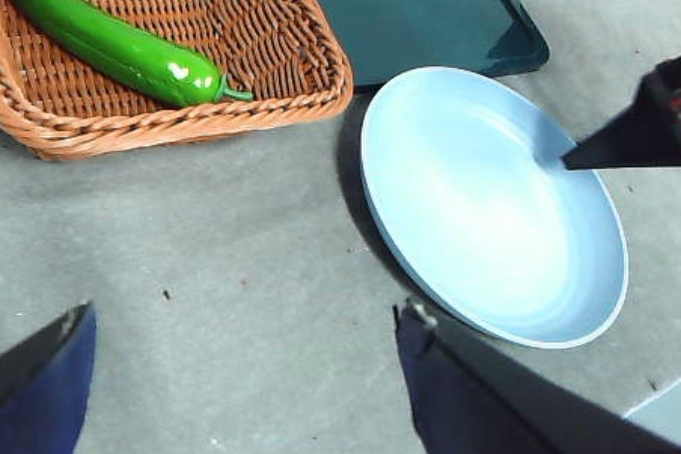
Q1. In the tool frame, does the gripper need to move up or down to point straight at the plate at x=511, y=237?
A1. It's down in the gripper's frame.

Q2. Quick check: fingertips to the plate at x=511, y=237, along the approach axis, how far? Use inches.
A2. Estimated 11.7 inches.

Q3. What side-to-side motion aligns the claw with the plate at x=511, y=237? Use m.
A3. 0.172 meters right or so.

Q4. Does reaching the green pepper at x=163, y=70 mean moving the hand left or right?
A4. Going by the photo, left.

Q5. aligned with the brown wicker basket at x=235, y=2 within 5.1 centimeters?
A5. Yes

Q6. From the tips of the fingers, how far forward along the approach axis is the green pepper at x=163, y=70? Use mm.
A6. The green pepper at x=163, y=70: 232 millimeters.

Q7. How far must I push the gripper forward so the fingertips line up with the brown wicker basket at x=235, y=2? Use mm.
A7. 317 millimeters along the approach axis.

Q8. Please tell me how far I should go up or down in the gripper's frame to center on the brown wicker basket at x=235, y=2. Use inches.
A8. Move the gripper 1.2 inches up.

